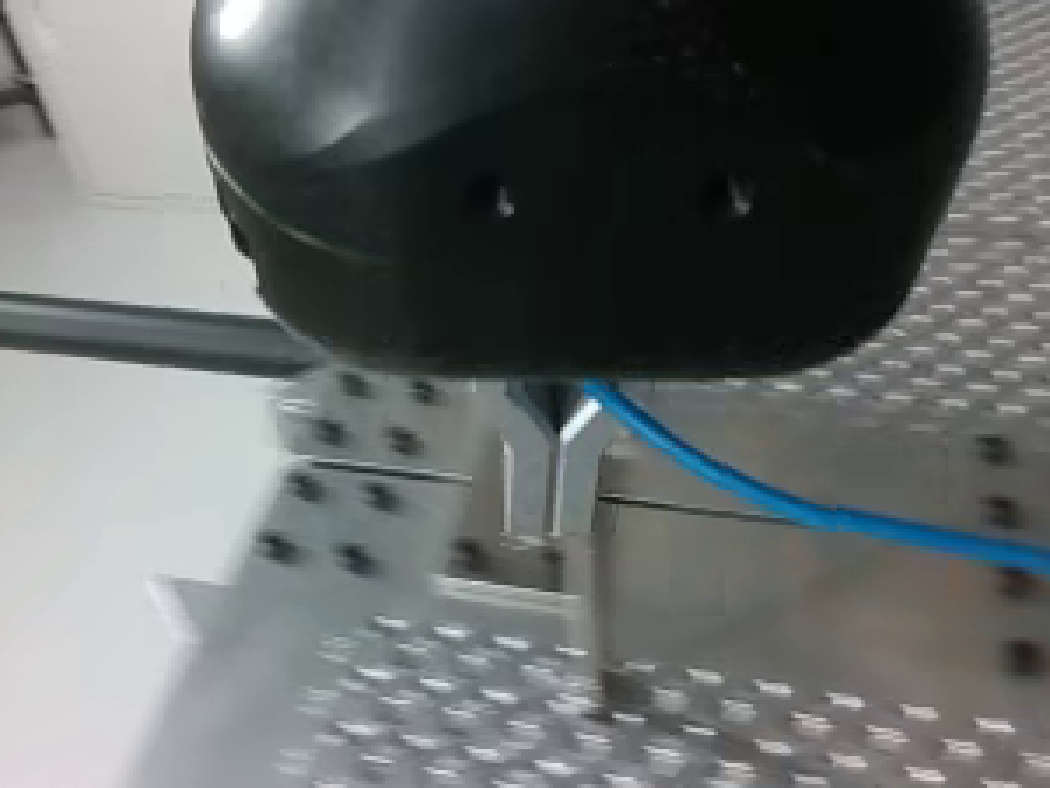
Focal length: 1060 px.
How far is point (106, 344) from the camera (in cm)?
53.5
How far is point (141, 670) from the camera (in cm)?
118.8
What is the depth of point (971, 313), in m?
0.439
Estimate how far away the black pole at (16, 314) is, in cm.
54.9
